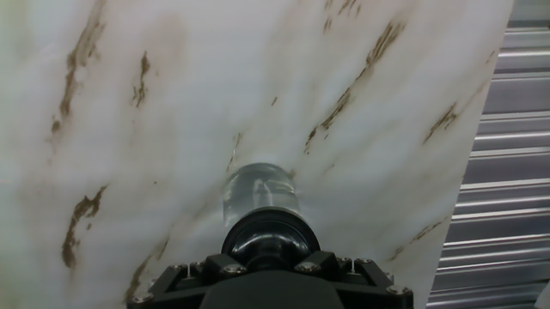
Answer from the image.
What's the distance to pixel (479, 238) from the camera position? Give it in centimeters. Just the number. 43.5
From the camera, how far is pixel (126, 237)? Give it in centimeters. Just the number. 37.1
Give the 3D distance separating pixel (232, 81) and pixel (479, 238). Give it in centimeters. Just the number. 32.9
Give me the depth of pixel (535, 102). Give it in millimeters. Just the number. 349
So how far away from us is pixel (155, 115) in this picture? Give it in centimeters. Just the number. 30.9
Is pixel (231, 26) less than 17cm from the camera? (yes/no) No.
